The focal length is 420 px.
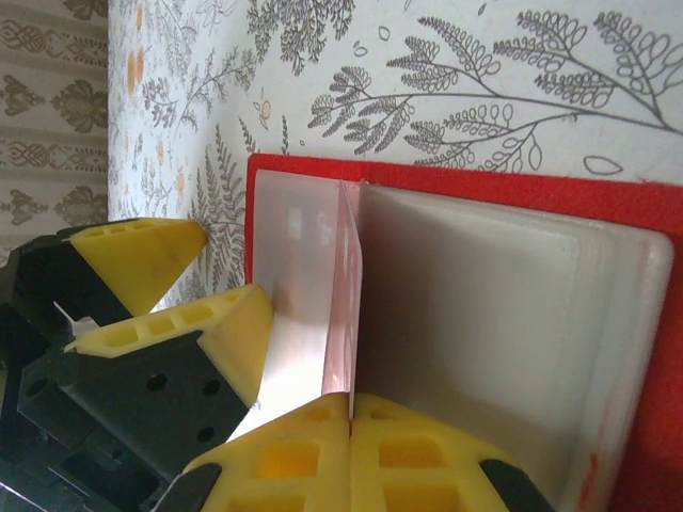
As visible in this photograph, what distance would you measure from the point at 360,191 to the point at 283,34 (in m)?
0.082

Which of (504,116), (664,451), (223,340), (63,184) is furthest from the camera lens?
(63,184)

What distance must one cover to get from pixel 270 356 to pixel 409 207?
0.336 feet

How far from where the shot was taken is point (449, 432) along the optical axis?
7.2cm

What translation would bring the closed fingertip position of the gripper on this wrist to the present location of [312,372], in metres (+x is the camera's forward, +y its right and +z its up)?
(0.057, -0.013, -0.007)

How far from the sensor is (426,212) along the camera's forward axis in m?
0.099

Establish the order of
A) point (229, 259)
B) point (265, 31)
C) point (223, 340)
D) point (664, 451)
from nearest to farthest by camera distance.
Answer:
point (664, 451)
point (223, 340)
point (265, 31)
point (229, 259)

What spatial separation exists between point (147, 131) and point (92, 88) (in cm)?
30.6

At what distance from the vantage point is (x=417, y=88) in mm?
105

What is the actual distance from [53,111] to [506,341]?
0.652m

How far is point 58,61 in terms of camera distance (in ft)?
1.740

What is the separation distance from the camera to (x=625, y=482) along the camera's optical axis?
69 mm

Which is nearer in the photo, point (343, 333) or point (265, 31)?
point (343, 333)

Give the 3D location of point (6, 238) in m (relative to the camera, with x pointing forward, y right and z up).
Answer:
(0.550, -0.451, 0.023)

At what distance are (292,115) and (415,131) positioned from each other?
0.065 meters

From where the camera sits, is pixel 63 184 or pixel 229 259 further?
pixel 63 184

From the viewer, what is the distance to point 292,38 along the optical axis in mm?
152

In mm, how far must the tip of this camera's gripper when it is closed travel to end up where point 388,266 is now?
39

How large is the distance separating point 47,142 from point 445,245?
2.077 feet

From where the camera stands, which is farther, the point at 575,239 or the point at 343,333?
the point at 343,333

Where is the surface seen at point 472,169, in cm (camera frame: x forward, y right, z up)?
(9.3, 2.9, 1.9)

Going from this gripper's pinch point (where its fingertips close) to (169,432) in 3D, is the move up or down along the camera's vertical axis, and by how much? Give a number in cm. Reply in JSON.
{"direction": "down", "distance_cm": 1.8}

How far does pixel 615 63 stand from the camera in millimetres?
69

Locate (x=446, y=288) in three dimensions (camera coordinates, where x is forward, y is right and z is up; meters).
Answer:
(0.096, 0.023, -0.008)

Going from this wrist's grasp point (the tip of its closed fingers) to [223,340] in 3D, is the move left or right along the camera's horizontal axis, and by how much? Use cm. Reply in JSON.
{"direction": "left", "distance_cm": 3.9}

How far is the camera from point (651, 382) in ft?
0.213

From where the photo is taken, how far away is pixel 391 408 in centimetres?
8.1
